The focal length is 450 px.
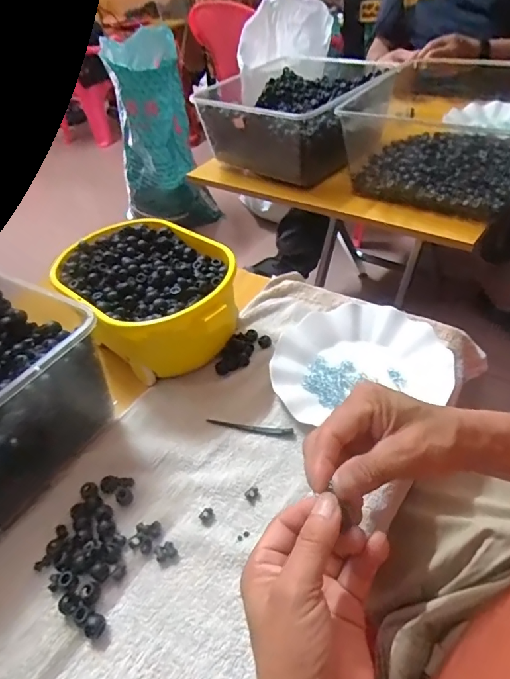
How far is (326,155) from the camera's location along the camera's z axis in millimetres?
791

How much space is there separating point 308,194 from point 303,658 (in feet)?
2.40

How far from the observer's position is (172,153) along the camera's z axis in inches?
61.15

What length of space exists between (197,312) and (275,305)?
0.559 ft

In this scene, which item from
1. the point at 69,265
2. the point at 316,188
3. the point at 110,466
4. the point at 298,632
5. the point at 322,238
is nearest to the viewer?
the point at 298,632

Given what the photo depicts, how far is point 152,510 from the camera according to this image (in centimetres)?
41.0

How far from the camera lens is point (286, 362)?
0.50m

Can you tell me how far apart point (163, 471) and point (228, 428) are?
76 millimetres

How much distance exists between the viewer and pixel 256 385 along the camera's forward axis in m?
0.50

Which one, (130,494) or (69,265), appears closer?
(130,494)

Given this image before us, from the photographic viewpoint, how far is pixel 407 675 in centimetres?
33.5

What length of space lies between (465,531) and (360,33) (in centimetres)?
182.7

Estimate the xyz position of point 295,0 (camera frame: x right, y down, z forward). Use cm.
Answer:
(11.9, -100.6, 134.5)

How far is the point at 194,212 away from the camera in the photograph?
1.76 metres

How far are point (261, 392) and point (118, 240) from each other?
267mm

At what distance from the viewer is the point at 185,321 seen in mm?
453

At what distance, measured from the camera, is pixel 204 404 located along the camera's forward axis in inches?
19.27

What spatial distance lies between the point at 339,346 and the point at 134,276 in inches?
9.77

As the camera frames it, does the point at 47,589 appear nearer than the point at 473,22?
Yes

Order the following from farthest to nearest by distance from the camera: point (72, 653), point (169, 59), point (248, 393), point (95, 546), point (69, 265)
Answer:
point (169, 59) > point (69, 265) > point (248, 393) > point (95, 546) > point (72, 653)

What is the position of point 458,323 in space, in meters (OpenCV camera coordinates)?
(0.594, -0.047, 1.329)

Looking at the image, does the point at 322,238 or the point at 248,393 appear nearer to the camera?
the point at 248,393

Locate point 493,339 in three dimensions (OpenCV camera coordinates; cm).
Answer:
(67.7, -0.1, 128.7)
